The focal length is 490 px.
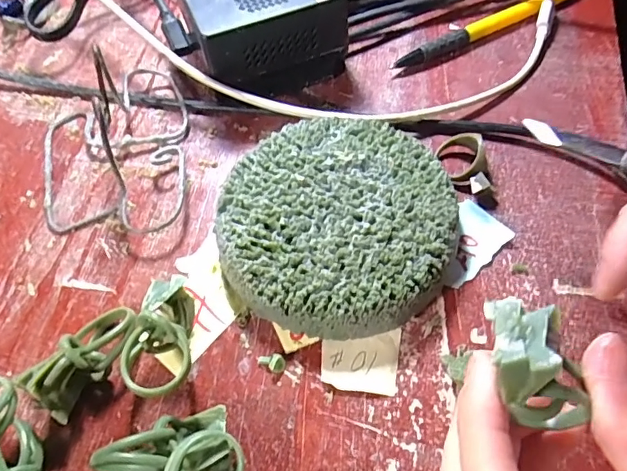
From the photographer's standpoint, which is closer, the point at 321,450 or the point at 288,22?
the point at 321,450

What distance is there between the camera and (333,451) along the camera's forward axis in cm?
17.9

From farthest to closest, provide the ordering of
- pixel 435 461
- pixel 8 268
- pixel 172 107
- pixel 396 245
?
pixel 172 107 → pixel 8 268 → pixel 396 245 → pixel 435 461

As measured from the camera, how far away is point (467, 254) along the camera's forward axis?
217 millimetres

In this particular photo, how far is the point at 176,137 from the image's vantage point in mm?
262

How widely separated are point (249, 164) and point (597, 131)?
18.0 centimetres

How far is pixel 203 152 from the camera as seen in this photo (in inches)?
10.16

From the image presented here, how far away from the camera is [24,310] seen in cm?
21.7

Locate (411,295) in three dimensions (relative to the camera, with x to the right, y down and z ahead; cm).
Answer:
(3.8, 2.3, 19.1)

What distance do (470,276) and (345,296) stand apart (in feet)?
0.201

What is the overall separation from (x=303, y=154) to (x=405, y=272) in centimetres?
7.1

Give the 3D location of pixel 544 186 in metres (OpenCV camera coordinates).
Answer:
(0.112, -0.024, 0.234)

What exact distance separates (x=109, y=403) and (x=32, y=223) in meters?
0.103

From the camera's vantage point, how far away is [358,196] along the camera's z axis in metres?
0.209

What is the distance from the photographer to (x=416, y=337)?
19.9 centimetres

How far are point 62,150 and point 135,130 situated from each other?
4.0 centimetres

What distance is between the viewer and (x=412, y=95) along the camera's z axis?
272mm

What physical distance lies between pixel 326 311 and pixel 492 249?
0.273ft

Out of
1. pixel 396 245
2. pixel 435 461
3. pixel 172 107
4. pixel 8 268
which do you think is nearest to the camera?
pixel 435 461

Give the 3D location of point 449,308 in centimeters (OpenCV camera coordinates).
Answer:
(5.7, 3.1, 20.5)

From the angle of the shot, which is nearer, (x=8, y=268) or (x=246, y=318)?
(x=246, y=318)

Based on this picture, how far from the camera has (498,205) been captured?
0.757 ft

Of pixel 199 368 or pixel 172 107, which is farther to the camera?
pixel 172 107
